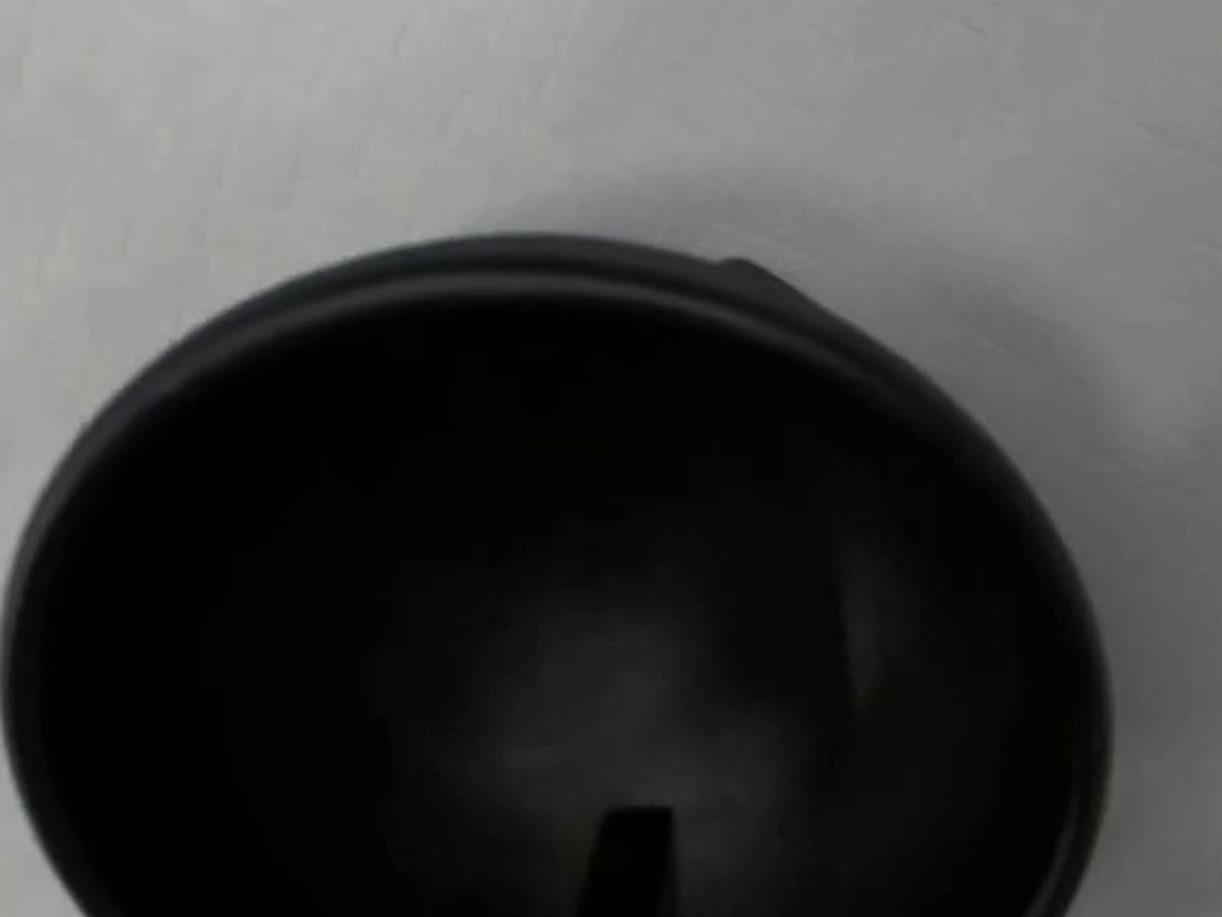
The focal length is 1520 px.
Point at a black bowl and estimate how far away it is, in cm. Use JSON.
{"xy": [533, 583], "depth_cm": 19.0}
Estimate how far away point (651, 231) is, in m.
0.198
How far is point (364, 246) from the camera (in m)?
0.198
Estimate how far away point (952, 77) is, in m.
0.187
